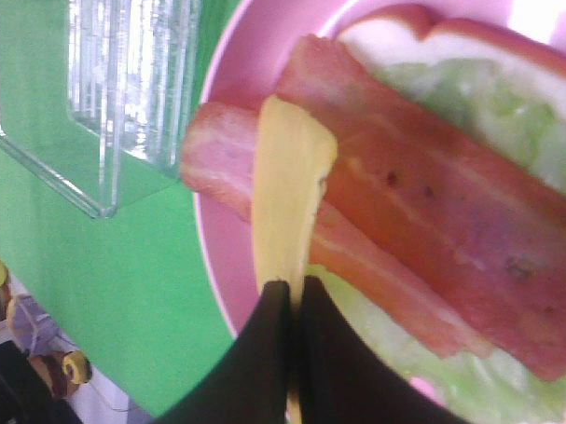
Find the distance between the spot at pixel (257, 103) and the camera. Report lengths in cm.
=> 18.3 centimetres
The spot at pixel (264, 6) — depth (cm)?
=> 16.4 centimetres
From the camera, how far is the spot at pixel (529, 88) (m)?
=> 0.120 metres
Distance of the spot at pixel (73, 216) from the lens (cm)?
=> 36.1 centimetres
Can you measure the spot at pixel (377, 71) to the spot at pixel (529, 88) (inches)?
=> 1.7 inches
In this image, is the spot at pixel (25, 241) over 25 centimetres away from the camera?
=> Yes
